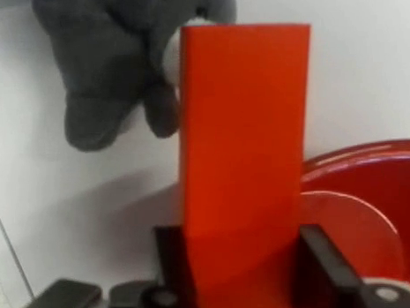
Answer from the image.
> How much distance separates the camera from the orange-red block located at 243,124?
~15.9 centimeters.
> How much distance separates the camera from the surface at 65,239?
~23.3 centimeters.
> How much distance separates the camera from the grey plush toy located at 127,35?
~17.9 centimeters.
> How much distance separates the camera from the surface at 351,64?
~23.7 centimeters.
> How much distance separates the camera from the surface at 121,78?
~18.5 centimeters.
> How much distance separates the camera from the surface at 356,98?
~24.2 centimeters.
